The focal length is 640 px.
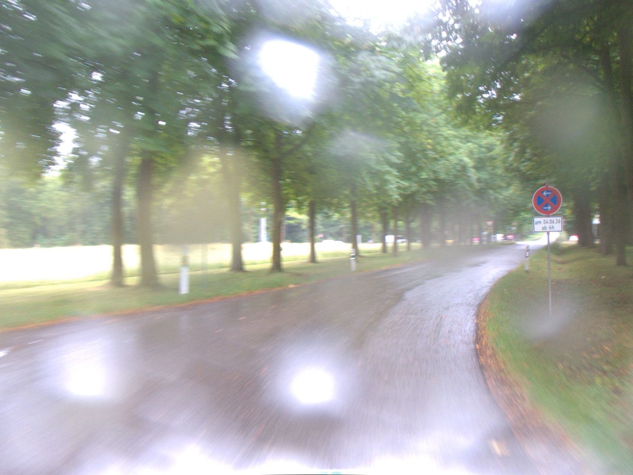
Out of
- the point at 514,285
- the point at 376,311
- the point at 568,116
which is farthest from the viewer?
the point at 568,116

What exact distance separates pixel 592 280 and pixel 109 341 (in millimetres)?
17956

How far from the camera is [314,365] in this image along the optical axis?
737 centimetres

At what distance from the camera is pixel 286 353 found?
26.3 ft

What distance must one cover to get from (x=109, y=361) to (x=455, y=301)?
9005mm

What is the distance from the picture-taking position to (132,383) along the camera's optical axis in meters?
6.29

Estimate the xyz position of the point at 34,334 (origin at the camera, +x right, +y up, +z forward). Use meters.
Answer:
(-4.23, -1.39, 9.54)

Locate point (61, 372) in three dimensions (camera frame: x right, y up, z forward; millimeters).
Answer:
(-2693, -1355, 6726)

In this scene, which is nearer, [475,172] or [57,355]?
[57,355]

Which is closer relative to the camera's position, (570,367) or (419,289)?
(570,367)

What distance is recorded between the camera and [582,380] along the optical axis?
8.11m

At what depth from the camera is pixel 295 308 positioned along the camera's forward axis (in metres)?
12.5

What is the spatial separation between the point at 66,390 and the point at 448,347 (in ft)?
16.4

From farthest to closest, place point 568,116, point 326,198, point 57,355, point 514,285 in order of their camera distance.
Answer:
1. point 326,198
2. point 568,116
3. point 514,285
4. point 57,355

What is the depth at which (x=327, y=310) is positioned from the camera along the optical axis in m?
12.3

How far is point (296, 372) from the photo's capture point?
6921 millimetres

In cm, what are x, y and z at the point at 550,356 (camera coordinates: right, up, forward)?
(339, -163, 928)

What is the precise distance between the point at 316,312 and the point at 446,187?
39.9 metres

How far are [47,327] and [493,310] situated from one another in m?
8.16

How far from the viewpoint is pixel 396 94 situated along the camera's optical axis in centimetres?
2458

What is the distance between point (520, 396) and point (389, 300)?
7844 mm

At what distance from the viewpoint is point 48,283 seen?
93.1 feet

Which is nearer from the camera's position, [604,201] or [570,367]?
[570,367]
